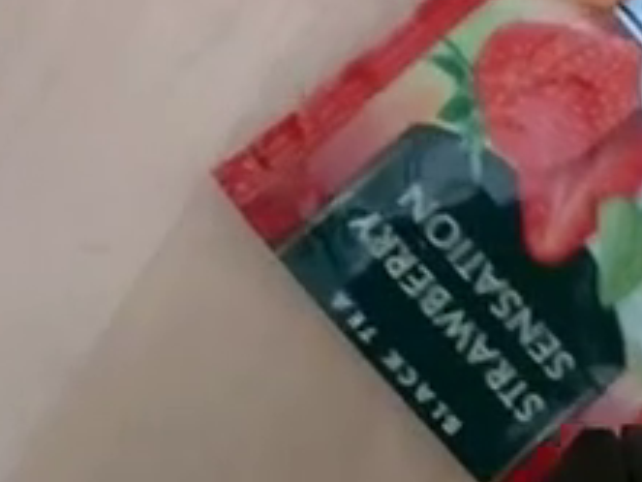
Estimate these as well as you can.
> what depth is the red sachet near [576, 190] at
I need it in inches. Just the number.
4.5
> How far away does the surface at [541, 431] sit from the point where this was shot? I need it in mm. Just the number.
112
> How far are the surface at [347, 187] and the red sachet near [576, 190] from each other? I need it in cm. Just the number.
2.8
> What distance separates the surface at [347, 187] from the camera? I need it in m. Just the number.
0.115
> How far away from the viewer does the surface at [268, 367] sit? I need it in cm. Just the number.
12.0
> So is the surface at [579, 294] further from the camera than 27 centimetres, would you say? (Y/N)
N.
